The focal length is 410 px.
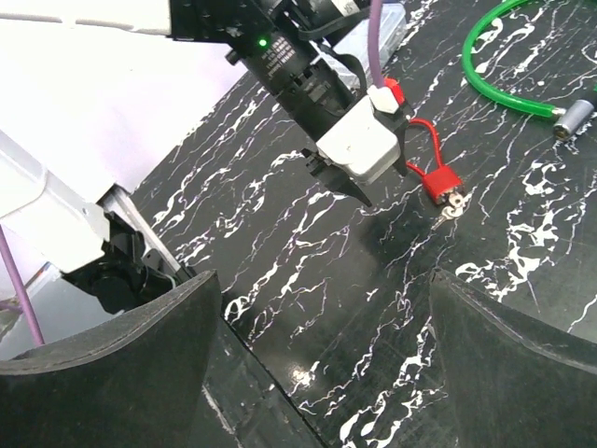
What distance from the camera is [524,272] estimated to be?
13.86 inches

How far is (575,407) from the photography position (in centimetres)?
5.7

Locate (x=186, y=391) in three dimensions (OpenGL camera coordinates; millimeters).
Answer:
(-31, -47, -115)

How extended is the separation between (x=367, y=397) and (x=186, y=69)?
2.104ft

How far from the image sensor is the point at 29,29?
0.603 metres

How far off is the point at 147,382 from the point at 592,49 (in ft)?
1.824

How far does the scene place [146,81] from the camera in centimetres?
72.3

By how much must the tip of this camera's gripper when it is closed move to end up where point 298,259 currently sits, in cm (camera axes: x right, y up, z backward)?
(-0.2, -2.3, -33.7)

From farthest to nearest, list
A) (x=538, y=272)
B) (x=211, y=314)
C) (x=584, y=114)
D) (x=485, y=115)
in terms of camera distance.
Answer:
(x=485, y=115), (x=584, y=114), (x=538, y=272), (x=211, y=314)

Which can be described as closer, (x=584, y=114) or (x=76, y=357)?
(x=76, y=357)

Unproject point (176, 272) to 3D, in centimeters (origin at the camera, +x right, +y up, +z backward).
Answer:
(-17.1, -6.8, -58.6)

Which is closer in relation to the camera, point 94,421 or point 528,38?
point 94,421

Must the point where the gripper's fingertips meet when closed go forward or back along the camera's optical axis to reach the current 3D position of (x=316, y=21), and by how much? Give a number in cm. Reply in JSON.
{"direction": "forward", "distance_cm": 17.5}

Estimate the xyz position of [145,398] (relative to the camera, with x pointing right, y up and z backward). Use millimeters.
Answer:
(-33, -38, -90)

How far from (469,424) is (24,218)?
41.2 centimetres

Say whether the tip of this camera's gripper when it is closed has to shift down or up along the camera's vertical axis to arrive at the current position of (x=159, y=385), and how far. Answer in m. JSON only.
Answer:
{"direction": "down", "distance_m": 0.019}

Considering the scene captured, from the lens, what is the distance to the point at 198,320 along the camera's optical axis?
125mm

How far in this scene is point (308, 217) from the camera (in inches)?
20.20

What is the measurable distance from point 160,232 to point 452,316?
590 millimetres

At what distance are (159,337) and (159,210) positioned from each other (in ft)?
2.015

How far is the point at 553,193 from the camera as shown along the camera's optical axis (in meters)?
0.374

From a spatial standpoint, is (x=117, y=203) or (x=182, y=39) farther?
(x=117, y=203)

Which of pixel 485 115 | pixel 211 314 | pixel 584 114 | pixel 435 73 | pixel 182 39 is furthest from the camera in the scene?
pixel 435 73

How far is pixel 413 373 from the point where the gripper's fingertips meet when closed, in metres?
0.257

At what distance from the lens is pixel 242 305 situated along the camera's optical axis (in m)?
0.492

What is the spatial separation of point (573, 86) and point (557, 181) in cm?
12.9

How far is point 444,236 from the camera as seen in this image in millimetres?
409
